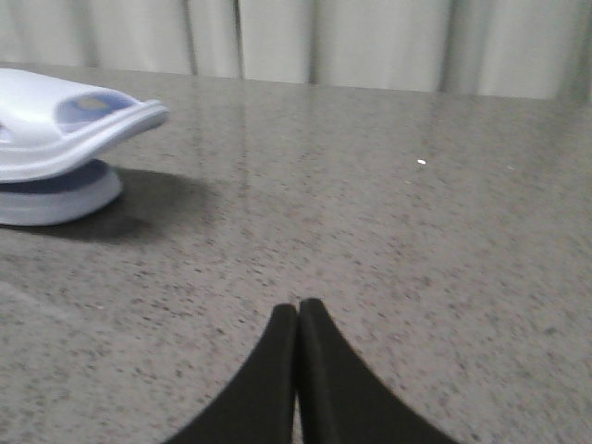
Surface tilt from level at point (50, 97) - 8 deg
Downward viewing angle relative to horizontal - 33 deg
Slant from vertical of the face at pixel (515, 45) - 1 deg
